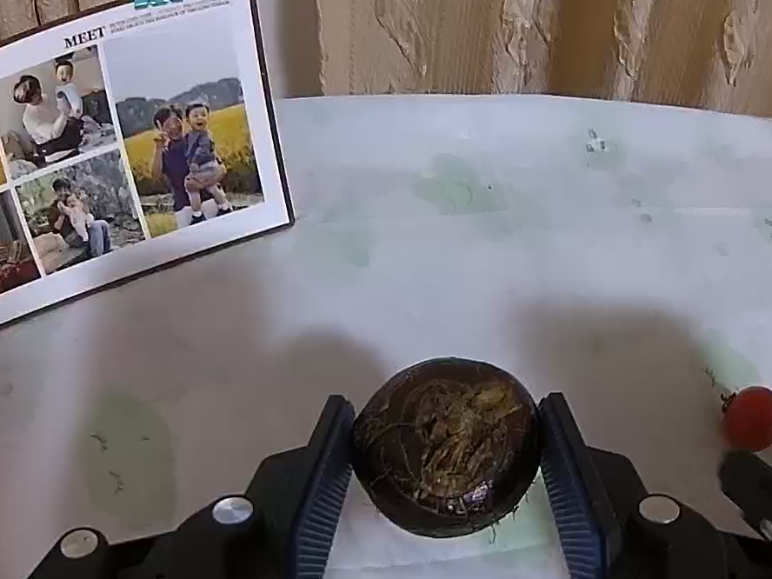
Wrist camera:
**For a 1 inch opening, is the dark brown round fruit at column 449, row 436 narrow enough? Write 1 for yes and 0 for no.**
0

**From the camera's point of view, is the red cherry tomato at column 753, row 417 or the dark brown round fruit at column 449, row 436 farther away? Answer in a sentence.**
Comparing the dark brown round fruit at column 449, row 436 with the red cherry tomato at column 753, row 417, the object at greater depth is the red cherry tomato.

